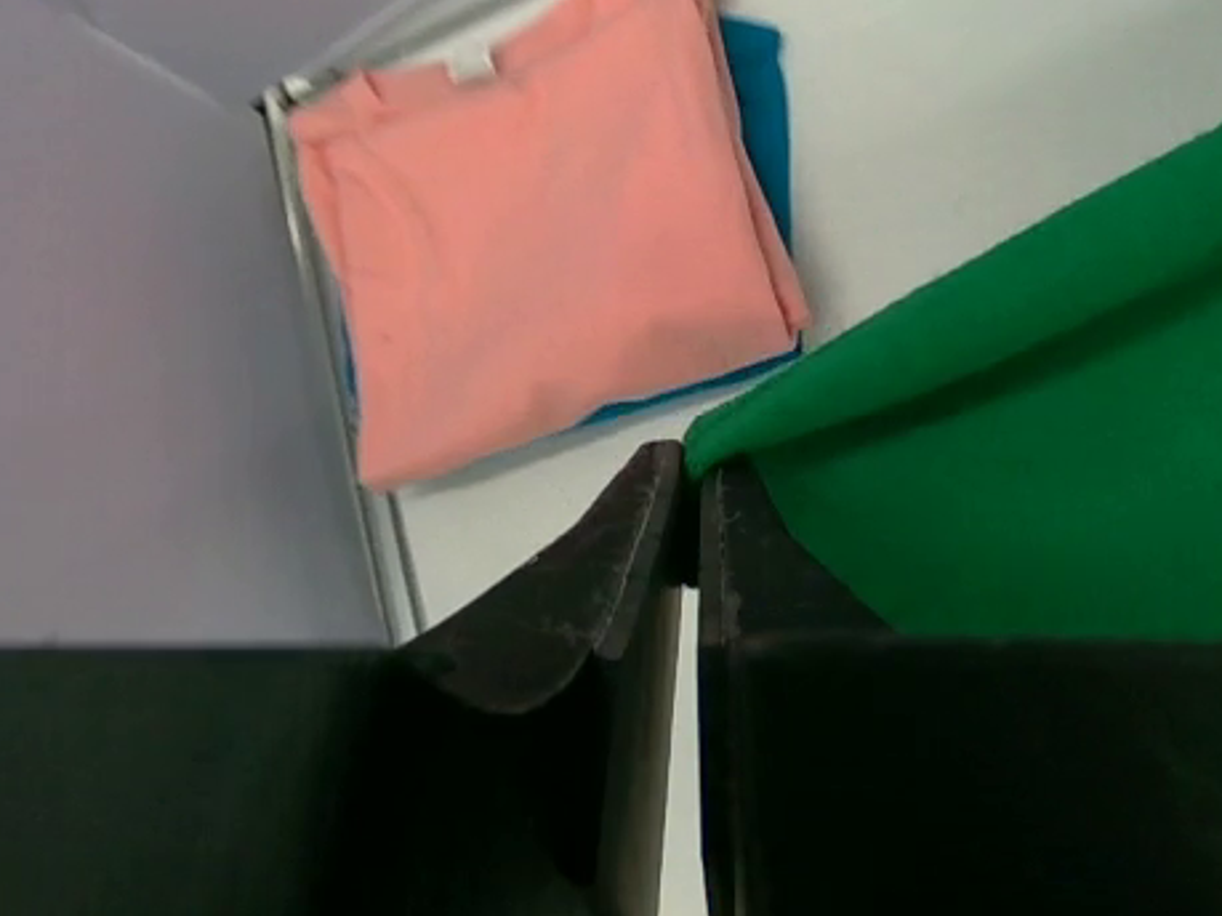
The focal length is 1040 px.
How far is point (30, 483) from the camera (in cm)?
43.8
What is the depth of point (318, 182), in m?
0.571
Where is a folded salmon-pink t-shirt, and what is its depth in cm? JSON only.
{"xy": [547, 214], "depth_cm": 51.4}
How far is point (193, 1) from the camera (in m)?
0.589
